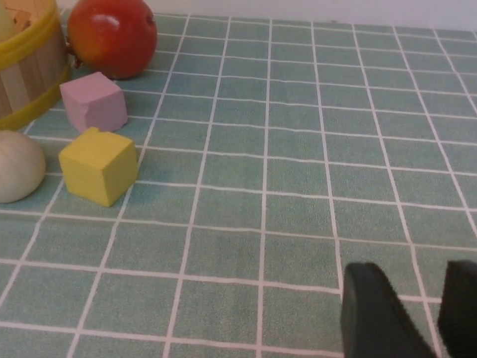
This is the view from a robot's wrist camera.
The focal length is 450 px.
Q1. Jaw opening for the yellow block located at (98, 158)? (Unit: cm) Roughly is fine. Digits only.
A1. 5

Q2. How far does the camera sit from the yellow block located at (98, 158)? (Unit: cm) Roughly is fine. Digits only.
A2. 29

